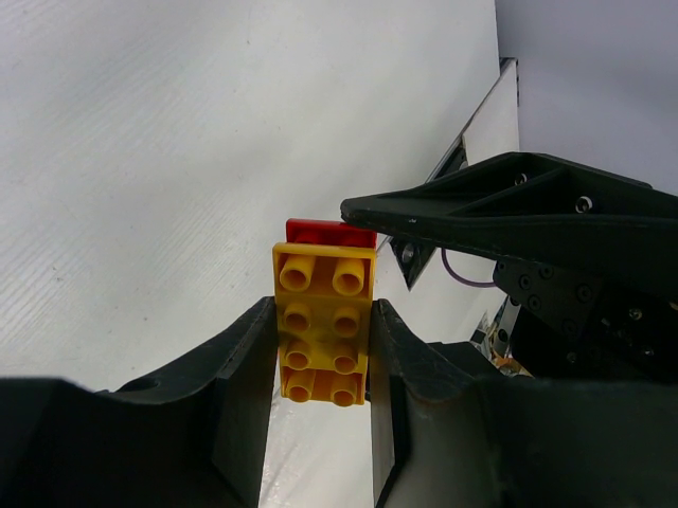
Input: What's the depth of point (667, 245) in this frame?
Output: 10.5 cm.
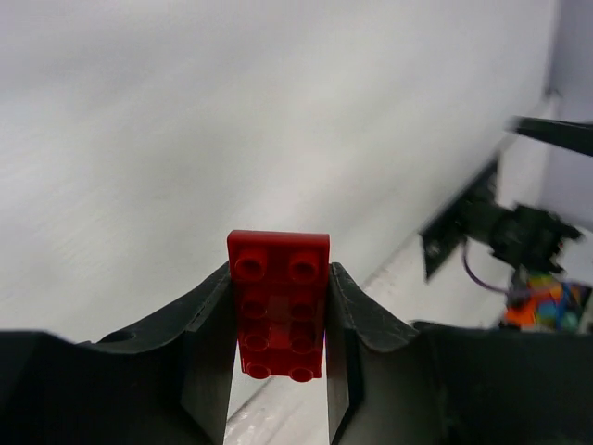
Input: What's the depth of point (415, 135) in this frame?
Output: 43.0 cm.
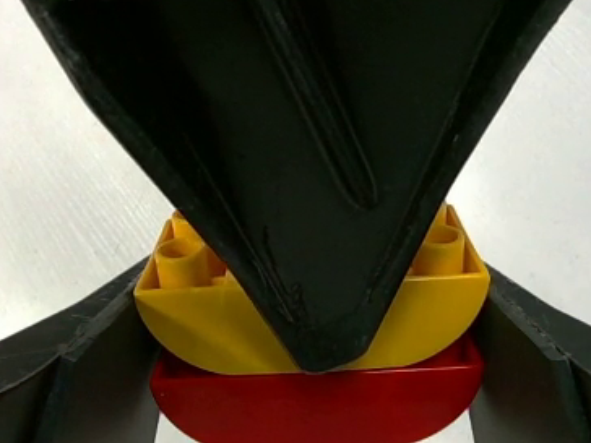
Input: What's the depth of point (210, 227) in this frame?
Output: 9.0 cm.
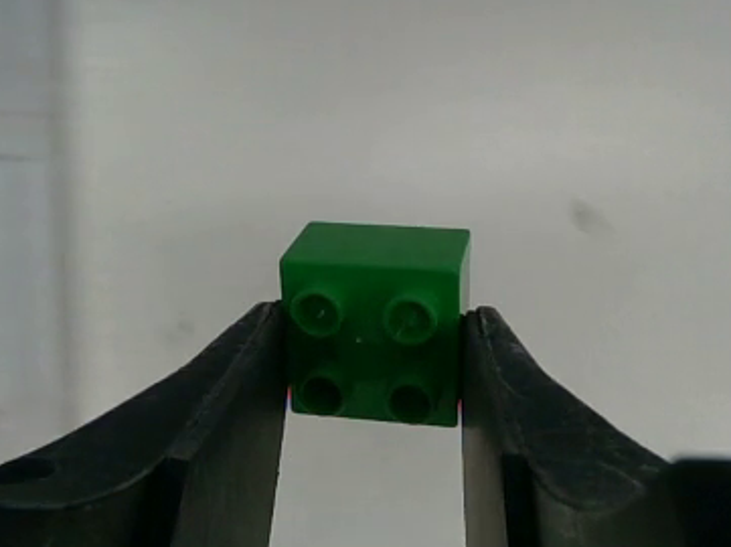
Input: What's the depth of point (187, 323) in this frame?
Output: 34.3 cm.
